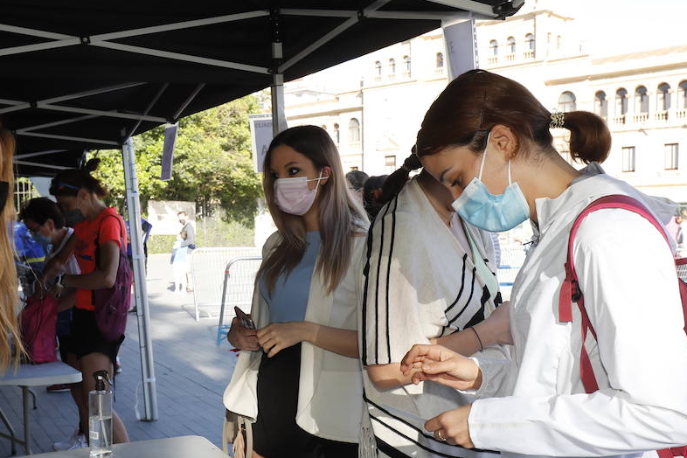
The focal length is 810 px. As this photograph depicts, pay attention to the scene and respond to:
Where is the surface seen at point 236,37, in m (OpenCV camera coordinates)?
(-0.52, -0.92, 3.89)

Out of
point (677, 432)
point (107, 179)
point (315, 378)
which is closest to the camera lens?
point (677, 432)

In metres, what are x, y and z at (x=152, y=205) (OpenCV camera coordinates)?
(-8.34, -1.01, 34.70)

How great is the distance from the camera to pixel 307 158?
9.13 feet

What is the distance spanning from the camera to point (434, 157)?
169 centimetres

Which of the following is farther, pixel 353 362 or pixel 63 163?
pixel 63 163

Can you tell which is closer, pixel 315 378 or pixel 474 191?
pixel 474 191

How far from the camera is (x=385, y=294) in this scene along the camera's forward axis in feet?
6.53

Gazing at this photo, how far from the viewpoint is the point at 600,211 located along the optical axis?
1.33 meters

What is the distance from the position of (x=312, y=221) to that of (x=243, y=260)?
8.42 m

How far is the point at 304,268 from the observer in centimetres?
277

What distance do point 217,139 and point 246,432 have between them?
111 ft

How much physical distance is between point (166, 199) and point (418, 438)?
35.0 m

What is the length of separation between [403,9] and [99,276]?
2.53 meters

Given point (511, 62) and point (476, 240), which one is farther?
point (511, 62)

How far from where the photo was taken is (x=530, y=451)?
1325mm

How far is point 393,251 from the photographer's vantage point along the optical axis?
6.58 ft

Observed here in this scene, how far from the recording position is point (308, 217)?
2.81 metres

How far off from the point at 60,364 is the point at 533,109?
4.06m

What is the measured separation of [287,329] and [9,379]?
249 cm

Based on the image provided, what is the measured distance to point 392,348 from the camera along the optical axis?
6.38ft

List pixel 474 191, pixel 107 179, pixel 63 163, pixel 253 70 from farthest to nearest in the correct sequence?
pixel 107 179
pixel 63 163
pixel 253 70
pixel 474 191

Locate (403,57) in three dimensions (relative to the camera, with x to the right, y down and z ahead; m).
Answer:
(3.78, -11.04, 53.45)
